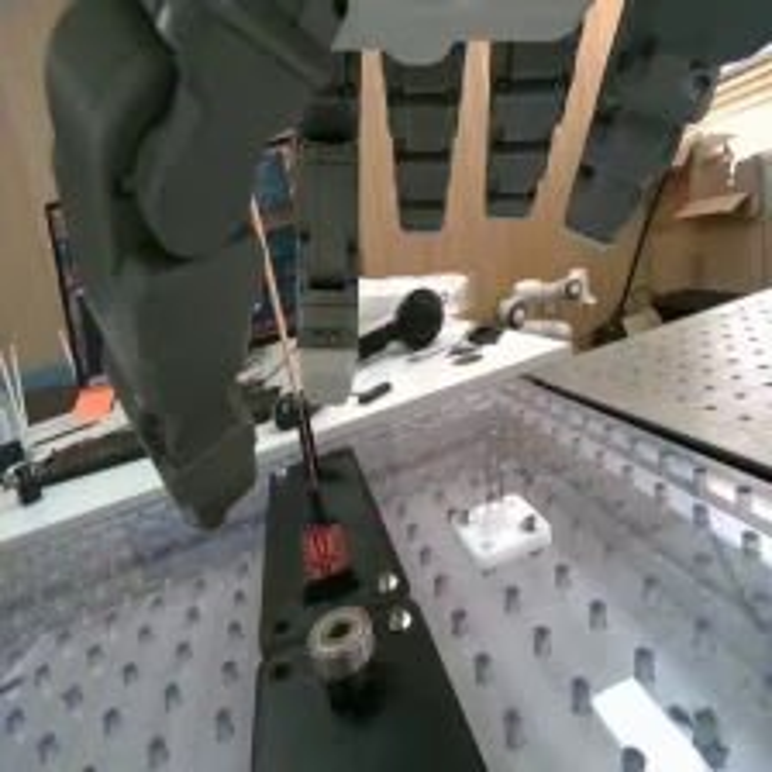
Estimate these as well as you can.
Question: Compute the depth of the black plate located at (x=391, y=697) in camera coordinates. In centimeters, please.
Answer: The depth is 16.0 centimeters.

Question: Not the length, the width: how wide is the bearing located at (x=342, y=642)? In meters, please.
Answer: Just about 0.023 meters.

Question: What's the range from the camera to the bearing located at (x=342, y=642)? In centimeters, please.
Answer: I'd say 16.3 centimeters.

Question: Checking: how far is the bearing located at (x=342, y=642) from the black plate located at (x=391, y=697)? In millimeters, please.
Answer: It comes to 21 millimeters.

